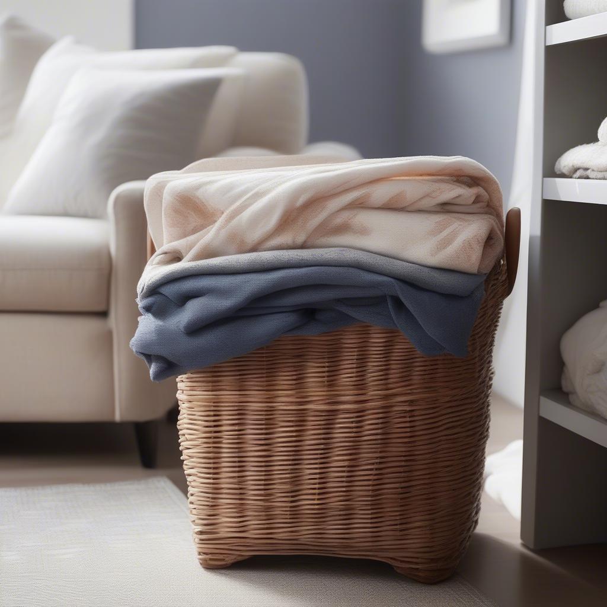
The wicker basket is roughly 0.41 m across.
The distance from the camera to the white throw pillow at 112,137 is 2.56 m.
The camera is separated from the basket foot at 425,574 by 1.86 m.
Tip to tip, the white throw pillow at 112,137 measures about 0.49 m.
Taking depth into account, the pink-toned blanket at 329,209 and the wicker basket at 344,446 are 0.31 m apart.
